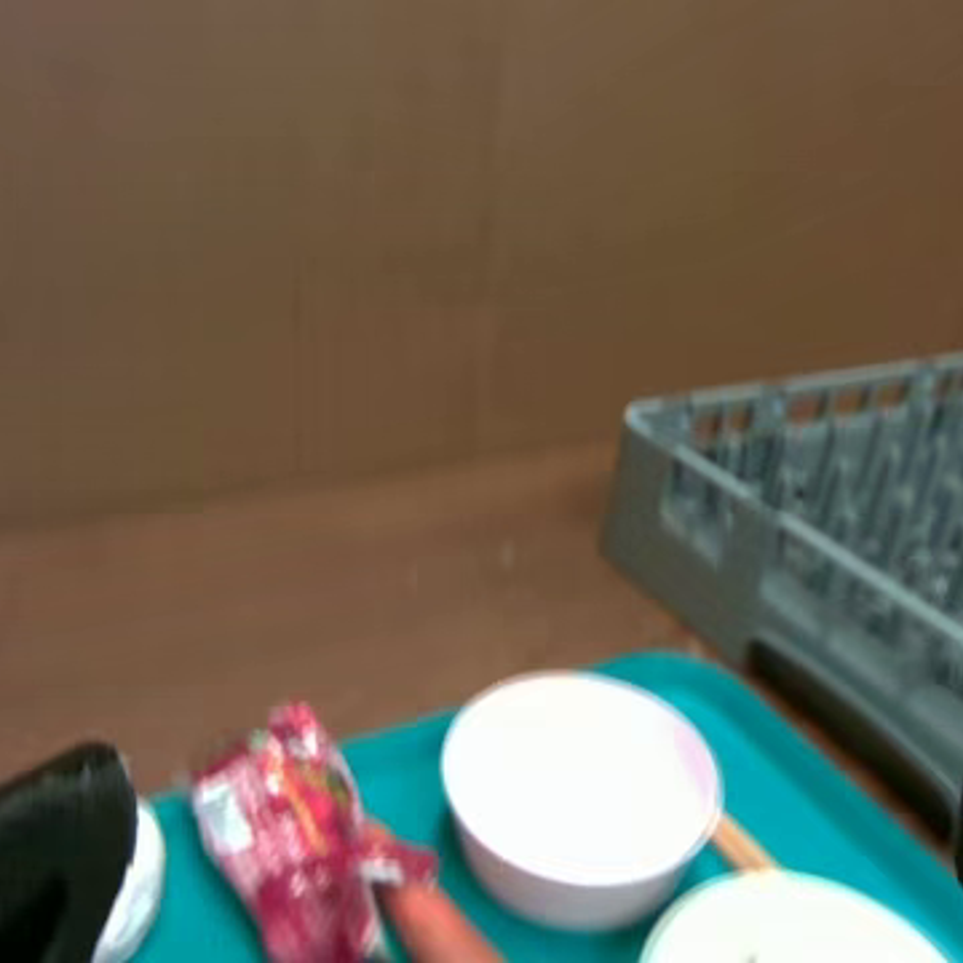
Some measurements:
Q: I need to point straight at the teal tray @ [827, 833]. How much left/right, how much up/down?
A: Right 5.3 in / down 10.3 in
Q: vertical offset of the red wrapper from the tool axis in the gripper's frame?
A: Down 8.5 in
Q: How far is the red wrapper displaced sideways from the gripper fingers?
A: Left 4.2 in
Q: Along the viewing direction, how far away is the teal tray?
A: About 16.4 in
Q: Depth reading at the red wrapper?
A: About 14.0 in
